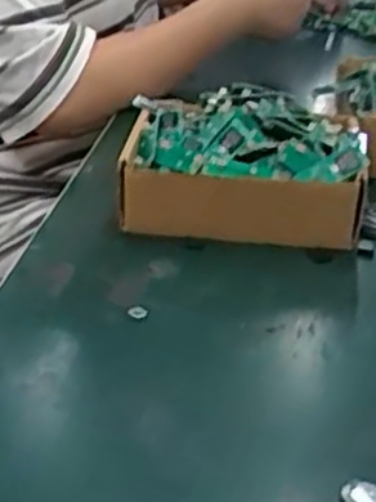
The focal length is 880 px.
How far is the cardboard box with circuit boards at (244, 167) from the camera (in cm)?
63.5
